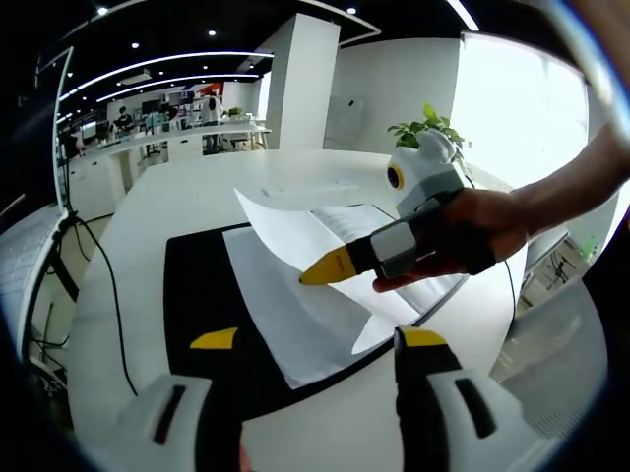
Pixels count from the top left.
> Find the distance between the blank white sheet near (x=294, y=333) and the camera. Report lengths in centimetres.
20.9 centimetres.
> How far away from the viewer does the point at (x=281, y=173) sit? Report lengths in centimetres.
68.3 centimetres.
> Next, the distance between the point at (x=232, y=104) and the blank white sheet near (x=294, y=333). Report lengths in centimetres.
770.2 centimetres.
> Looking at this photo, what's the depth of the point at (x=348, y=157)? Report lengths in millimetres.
1081 millimetres.
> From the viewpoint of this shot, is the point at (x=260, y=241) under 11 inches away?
Nope.
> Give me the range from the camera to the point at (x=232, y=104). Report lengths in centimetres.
564.8 centimetres.
